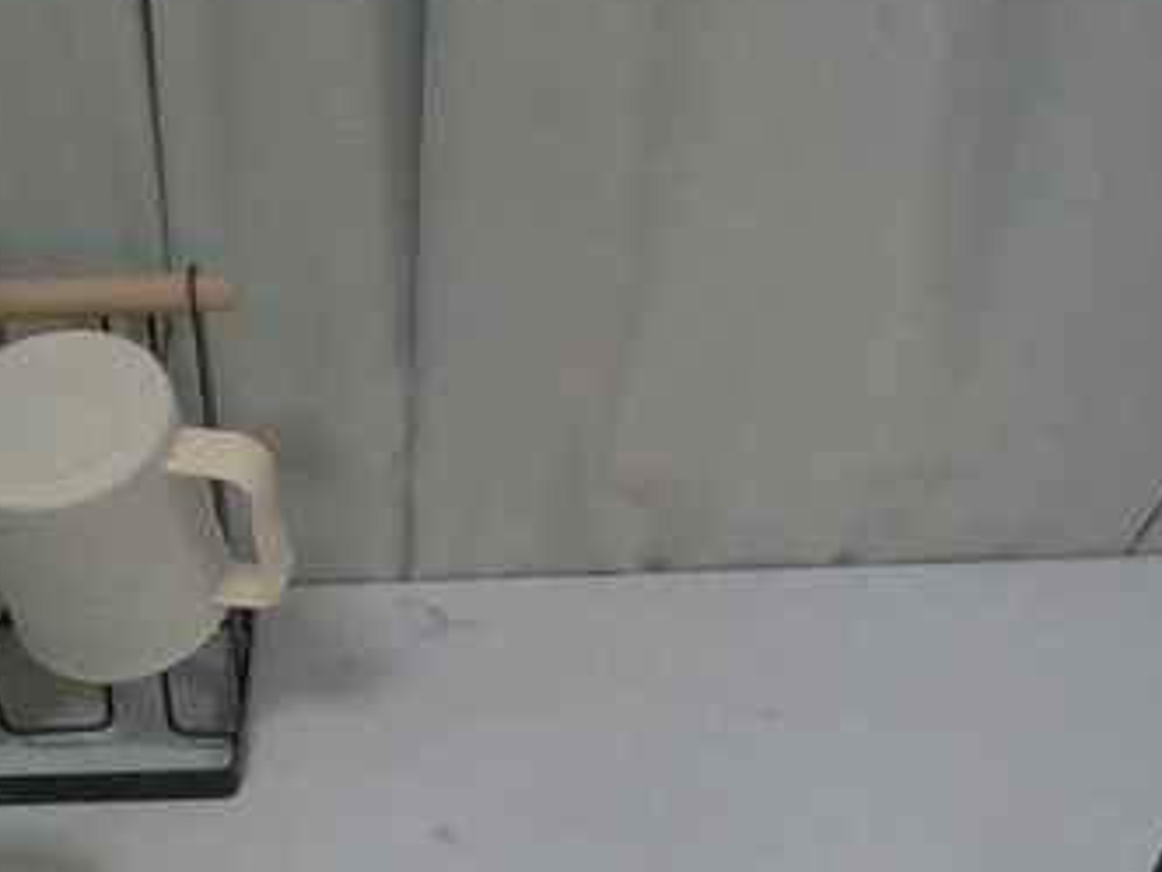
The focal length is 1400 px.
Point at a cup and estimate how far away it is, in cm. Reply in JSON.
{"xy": [78, 467], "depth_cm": 41.4}
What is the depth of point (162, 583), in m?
0.449
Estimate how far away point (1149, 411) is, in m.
0.586
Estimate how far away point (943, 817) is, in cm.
49.9
